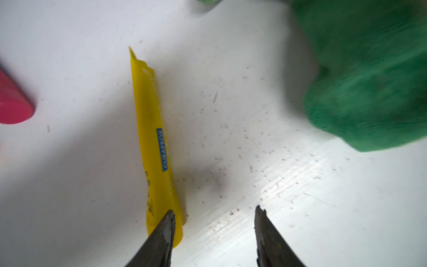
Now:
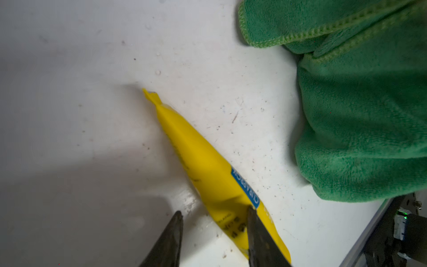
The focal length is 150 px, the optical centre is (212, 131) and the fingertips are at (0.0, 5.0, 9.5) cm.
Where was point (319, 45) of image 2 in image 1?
out of view
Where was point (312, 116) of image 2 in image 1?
[317, 48]
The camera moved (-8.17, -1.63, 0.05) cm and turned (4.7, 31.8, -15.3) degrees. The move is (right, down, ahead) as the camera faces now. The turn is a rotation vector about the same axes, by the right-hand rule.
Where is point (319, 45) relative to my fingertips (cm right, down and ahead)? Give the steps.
Same point in image 1: out of view, so can't triangulate
Depth by eye: about 12.5 cm
Right of the camera: about 8.9 cm
Down from the camera: about -6.7 cm
Offset = (right, down, depth) - fingertips = (8.9, -6.7, 12.5) - (0.0, 5.0, 9.5) = (8.9, -11.7, 3.0) cm
Between the fingers? no
